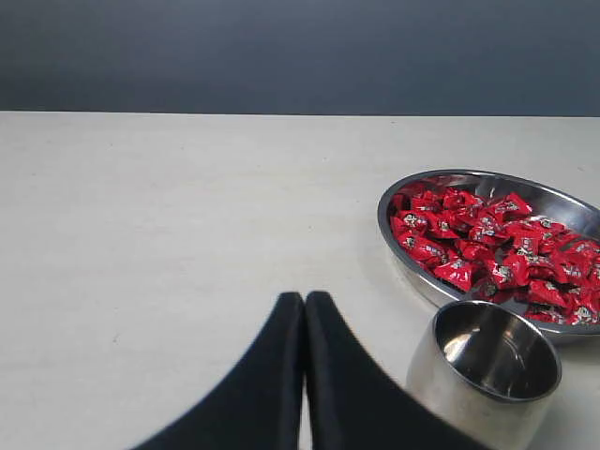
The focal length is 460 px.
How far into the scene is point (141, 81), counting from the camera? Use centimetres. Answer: 84.9
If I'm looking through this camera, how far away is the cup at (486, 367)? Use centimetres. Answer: 30.6
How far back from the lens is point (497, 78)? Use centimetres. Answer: 97.7
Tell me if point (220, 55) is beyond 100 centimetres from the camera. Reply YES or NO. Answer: NO
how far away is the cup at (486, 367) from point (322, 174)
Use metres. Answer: 0.324
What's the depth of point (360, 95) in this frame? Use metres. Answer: 0.951
